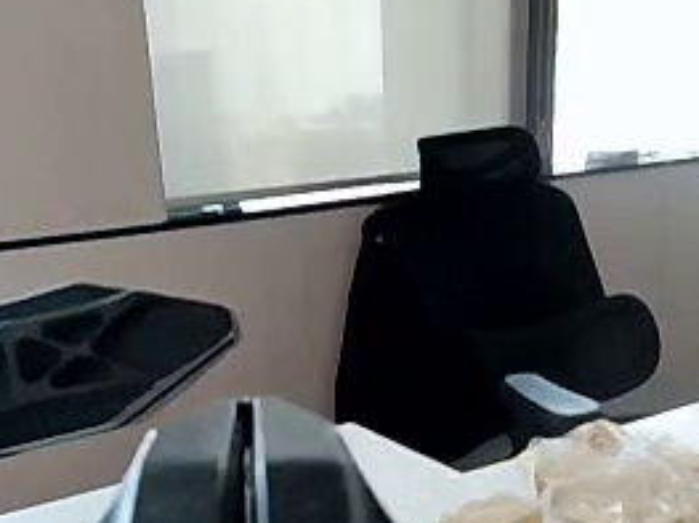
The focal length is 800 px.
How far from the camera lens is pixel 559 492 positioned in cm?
74.3

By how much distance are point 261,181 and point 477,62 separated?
62.8cm

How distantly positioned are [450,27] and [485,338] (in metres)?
0.813

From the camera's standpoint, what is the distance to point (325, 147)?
71.97 inches

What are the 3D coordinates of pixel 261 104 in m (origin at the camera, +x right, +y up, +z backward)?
(-0.188, 0.323, -1.736)

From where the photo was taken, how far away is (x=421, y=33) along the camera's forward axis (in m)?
1.937

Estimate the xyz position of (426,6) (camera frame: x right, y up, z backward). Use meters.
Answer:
(0.165, 0.564, -1.939)

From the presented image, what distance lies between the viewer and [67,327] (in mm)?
172

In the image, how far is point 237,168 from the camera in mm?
1714

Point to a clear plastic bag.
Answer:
[649, 481]

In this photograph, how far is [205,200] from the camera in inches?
65.04

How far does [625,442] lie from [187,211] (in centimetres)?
102.0

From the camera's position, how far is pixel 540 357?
5.025 ft

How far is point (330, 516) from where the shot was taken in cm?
6.9
